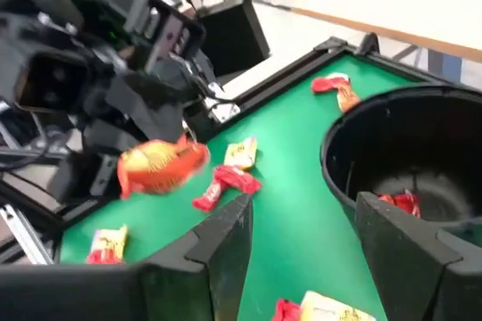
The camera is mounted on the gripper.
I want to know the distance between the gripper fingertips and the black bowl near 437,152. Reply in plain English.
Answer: The Euclidean distance from the gripper fingertips to the black bowl near 437,152 is 30.2 centimetres.
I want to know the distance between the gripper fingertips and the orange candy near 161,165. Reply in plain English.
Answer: The Euclidean distance from the gripper fingertips to the orange candy near 161,165 is 9.7 centimetres.
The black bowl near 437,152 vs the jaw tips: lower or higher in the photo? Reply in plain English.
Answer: The black bowl near 437,152 is higher in the photo.
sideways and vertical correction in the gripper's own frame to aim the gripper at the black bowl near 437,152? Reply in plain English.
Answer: The in-plane displacement from the gripper axis to the black bowl near 437,152 amounts to 18.4 centimetres right and 6.0 centimetres down.
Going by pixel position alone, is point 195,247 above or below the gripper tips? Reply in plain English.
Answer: In the picture, point 195,247 is below the gripper tips.
